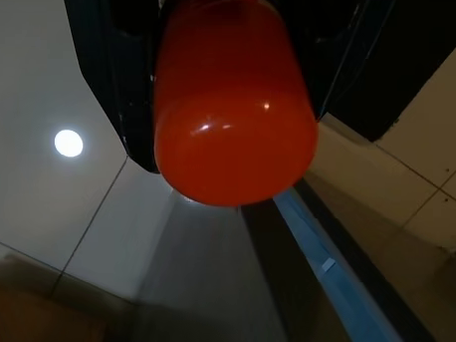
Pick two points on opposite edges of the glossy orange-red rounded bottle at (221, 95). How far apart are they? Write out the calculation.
True span ≈ 3.6 cm
Edge pixels: (191, 0), (255, 203)
Span in pixels = √((255 - 191)² + (203 - 0)²) = 213 px
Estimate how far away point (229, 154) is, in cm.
6.2
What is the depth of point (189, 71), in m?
0.062
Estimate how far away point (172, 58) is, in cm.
6.4
